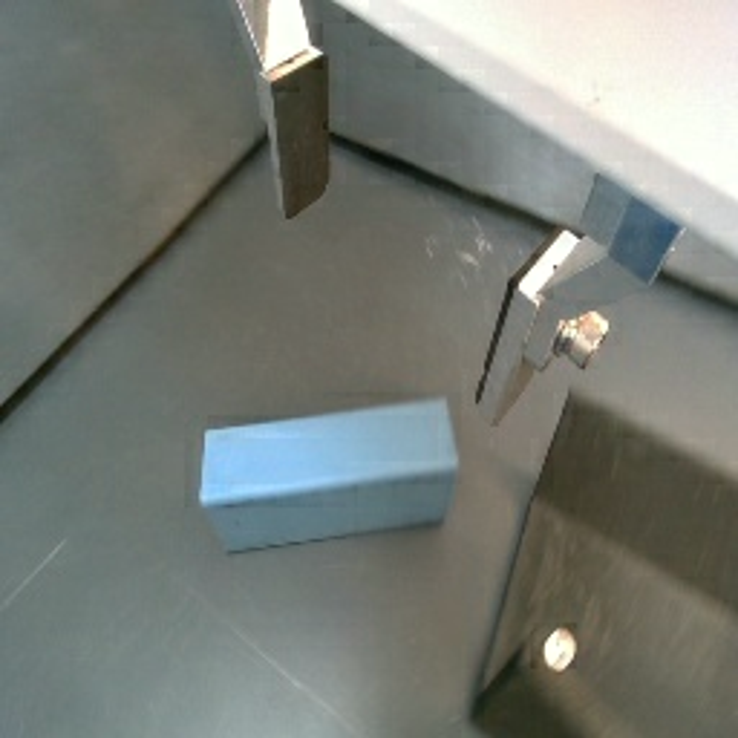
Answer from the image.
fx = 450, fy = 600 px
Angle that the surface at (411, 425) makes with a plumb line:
89 deg
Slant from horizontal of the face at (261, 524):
89 deg
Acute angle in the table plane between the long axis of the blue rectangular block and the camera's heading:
83 deg
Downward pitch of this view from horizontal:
52 deg
